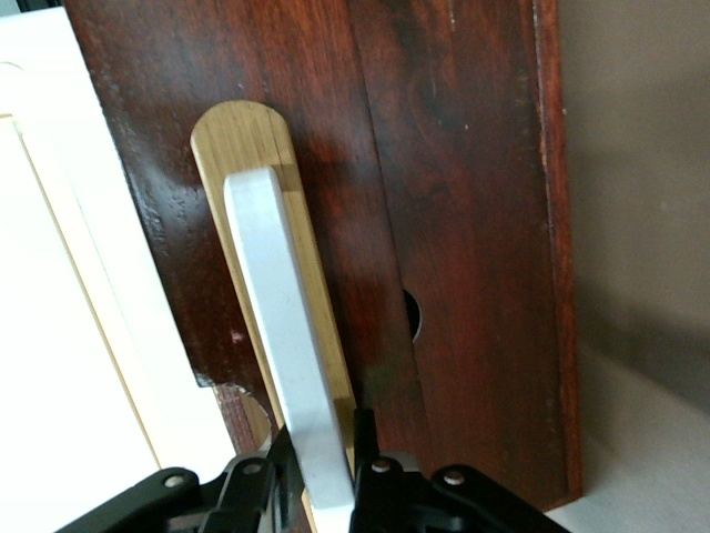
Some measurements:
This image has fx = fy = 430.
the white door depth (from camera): 21.7 cm
